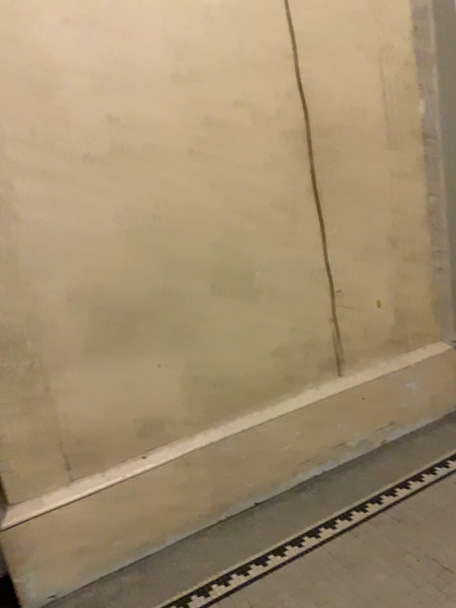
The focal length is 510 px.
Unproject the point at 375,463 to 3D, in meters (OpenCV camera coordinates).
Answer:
(0.69, 0.77, 2.36)

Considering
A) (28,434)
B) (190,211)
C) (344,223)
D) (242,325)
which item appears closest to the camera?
(28,434)

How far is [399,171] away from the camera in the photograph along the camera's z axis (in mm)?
2445

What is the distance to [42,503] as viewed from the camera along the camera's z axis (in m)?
1.82

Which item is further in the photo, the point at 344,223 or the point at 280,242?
the point at 344,223

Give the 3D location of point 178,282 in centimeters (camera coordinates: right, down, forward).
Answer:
(-19, -6, 200)

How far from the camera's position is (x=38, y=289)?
176cm

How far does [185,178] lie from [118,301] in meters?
0.54

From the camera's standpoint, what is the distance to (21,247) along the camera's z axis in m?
1.72

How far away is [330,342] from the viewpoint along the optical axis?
2.40 m

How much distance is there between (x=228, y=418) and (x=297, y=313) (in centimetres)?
56

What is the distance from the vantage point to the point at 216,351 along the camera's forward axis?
212 centimetres

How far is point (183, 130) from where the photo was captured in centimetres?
192

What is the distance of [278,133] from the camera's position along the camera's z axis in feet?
6.93

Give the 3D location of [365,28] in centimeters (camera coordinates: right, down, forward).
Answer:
(61, -119, 223)

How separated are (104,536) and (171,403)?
1.82ft

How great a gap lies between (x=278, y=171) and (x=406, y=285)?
942 millimetres

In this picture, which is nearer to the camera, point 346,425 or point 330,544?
point 330,544

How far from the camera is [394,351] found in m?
2.58

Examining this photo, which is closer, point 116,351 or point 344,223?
point 116,351

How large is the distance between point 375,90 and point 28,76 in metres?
1.49

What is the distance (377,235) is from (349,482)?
1153 mm

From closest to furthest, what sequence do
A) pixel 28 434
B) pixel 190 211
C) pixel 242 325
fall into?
pixel 28 434, pixel 190 211, pixel 242 325
